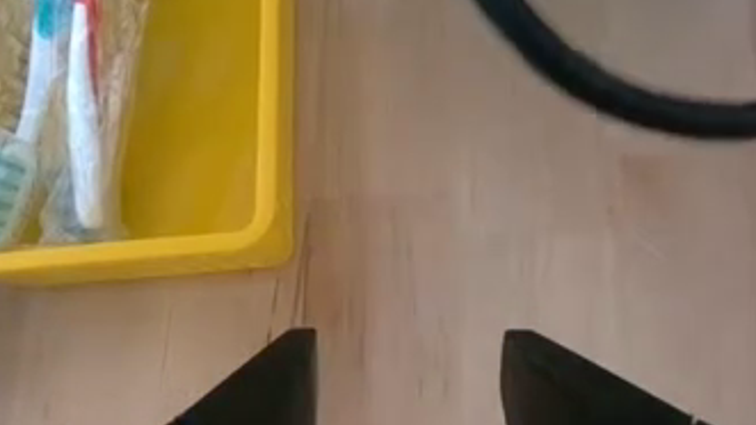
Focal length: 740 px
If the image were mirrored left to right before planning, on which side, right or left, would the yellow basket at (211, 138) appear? right
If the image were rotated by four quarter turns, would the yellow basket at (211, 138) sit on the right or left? left
